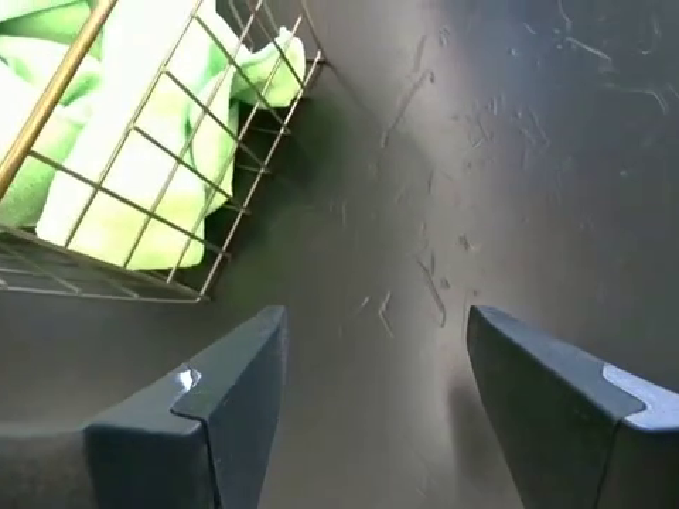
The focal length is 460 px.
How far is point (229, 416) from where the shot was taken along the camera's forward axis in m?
0.067

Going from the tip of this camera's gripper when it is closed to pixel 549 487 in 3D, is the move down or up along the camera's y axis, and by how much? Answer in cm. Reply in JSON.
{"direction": "down", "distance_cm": 2.0}

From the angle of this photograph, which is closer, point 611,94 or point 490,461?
point 490,461

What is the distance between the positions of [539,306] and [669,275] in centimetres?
4.4

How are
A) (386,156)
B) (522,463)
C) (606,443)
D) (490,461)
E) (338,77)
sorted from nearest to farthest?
(606,443) → (522,463) → (490,461) → (386,156) → (338,77)

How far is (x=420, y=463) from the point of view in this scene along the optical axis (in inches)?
6.84

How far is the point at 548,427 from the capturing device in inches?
2.92

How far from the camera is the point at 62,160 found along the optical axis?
8.21 inches

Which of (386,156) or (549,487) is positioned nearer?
(549,487)

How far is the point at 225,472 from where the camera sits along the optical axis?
0.066 metres

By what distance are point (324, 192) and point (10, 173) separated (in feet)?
0.447

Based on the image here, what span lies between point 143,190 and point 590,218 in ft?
0.593

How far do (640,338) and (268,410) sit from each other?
0.135 m

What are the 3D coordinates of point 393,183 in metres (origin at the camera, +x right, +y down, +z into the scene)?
(0.026, -0.034, 0.222)

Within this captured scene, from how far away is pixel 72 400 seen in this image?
0.269 metres

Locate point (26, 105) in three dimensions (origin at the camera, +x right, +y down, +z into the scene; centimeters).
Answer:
(-13.4, -6.4, 19.8)

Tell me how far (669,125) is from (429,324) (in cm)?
12.1

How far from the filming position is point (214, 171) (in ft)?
0.733

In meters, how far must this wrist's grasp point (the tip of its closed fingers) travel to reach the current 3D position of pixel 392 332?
0.089

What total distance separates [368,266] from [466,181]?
5.8 centimetres

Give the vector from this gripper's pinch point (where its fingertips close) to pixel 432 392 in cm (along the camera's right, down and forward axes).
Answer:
(2.4, 3.6, 7.2)

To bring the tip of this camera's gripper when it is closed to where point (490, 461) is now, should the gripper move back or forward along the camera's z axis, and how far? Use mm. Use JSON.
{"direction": "forward", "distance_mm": 54}

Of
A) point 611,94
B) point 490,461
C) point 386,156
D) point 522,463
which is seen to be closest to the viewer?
point 522,463

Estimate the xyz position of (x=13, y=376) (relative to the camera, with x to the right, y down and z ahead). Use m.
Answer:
(-0.214, 0.080, 0.303)

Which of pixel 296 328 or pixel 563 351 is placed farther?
pixel 296 328

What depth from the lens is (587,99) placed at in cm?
19.3

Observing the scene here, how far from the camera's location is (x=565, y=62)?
0.204 meters
